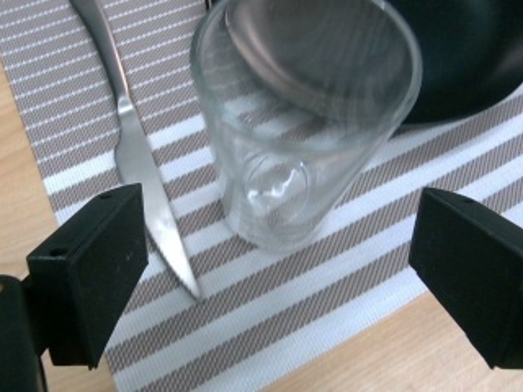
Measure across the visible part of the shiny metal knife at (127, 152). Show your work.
Actual span ≈ 2.1 cm
Endpoints: (114, 157), (150, 145)
Span in pixels = √((150 − 114)² + (157 − 145)²) = 38 px
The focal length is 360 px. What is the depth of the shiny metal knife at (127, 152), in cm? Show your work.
Depth = focal length × actual span / span in pixels = 360 × 2.1 / 38 = 19.9 cm
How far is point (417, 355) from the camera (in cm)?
16.9
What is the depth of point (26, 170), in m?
0.202
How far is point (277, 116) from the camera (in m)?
0.213
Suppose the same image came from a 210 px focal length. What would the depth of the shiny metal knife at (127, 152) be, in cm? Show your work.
Depth = focal length × actual span / span in pixels = 210 × 2.1 / 38 = 11.6 cm
